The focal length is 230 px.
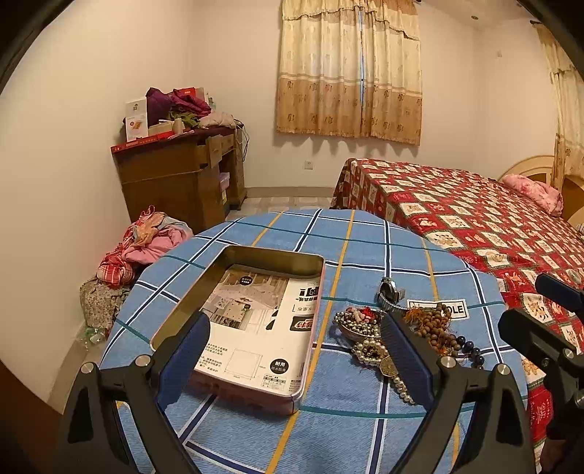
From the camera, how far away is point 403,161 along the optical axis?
2075 millimetres

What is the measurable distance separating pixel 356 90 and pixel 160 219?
1959mm

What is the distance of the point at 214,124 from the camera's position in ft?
4.223

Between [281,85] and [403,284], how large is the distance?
208.5cm

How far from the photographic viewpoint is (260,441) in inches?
5.42

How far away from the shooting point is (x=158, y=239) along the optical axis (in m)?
1.019

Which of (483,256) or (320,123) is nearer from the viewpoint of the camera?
(483,256)

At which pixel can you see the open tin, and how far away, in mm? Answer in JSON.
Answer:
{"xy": [248, 328], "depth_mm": 249}

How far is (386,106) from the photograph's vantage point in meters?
1.694

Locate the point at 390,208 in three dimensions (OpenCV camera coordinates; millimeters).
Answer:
(330, -148, 717)

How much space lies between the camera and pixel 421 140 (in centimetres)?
190.4

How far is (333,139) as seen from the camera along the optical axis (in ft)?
6.568

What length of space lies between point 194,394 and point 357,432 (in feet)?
0.510

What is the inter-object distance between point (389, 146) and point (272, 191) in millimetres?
1340

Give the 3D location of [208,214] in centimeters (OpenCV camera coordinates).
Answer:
(-51.1, -21.8, 125.3)

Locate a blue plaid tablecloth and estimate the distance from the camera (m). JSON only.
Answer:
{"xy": [365, 255], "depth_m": 0.370}

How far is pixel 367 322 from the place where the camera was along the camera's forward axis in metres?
0.227

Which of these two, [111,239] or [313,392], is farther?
[111,239]

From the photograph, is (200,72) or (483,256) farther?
(200,72)
